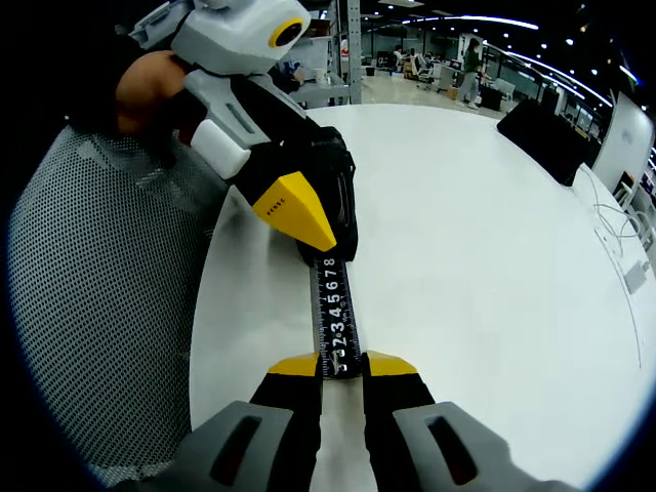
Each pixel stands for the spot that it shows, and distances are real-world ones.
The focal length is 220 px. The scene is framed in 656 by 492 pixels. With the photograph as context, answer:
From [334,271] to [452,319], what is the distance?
91mm

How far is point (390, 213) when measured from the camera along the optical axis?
0.20 metres

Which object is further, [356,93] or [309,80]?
[309,80]

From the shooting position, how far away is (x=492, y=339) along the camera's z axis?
0.389 ft

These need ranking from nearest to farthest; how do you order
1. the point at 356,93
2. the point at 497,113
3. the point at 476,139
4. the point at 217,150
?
the point at 217,150, the point at 476,139, the point at 356,93, the point at 497,113

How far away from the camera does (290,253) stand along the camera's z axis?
17.6 centimetres

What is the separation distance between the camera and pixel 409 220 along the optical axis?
0.19 meters

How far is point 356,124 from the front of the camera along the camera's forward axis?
33.6cm

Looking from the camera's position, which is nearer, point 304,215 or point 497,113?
point 304,215

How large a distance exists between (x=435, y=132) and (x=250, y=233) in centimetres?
34.2

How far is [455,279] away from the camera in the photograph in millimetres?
151

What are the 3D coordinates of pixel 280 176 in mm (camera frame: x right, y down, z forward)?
(-28, -38, 102)

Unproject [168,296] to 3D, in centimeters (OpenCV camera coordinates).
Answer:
(-15.1, 4.0, 15.0)

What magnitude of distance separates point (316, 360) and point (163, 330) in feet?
0.47

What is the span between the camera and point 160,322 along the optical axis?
13.2 cm

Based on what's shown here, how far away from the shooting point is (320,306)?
13.2 centimetres

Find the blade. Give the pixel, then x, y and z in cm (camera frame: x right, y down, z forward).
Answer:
(330, 301), at (-0.4, 3.1, 13.4)

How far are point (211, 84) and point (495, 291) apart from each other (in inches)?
9.68
